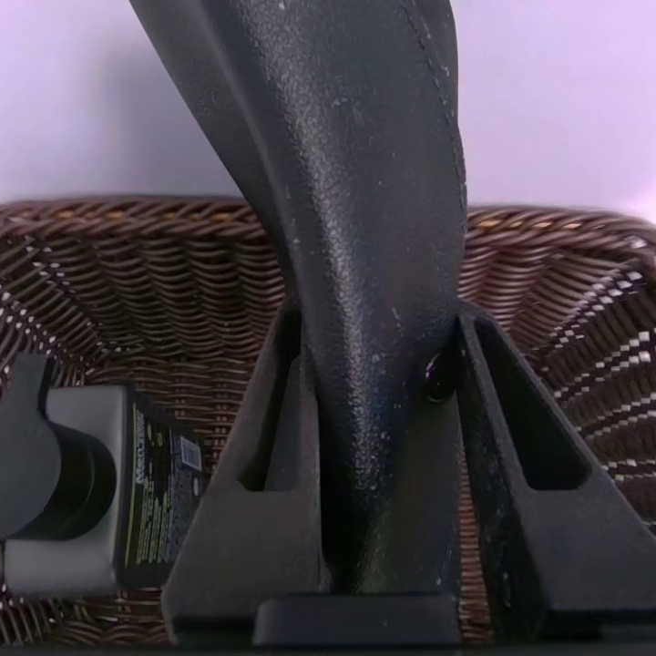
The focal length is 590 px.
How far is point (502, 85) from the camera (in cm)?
18.9
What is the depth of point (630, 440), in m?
0.235
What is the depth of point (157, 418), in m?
0.210
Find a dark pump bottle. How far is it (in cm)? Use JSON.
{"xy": [74, 479], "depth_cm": 15.5}
